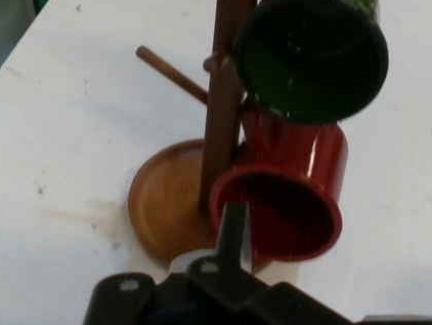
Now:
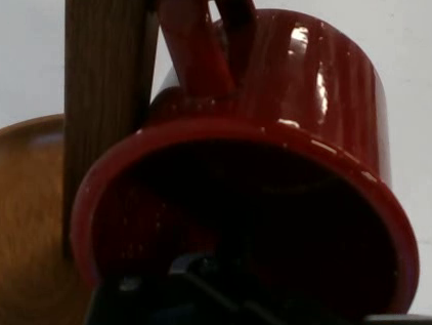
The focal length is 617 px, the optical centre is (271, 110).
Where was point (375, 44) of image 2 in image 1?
hidden
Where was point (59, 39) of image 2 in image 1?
hidden
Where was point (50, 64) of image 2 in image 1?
[181, 104]
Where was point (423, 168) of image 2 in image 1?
[393, 165]
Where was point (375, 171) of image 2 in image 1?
[322, 183]
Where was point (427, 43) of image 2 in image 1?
[415, 78]
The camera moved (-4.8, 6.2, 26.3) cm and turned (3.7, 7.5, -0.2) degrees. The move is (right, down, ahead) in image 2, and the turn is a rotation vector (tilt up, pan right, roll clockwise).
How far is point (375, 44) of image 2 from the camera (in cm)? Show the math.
In image 1: hidden, so can't triangulate
Estimated depth ≈ 45.8 cm
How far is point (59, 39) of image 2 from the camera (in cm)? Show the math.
In image 1: hidden, so can't triangulate
Estimated depth ≈ 38.5 cm
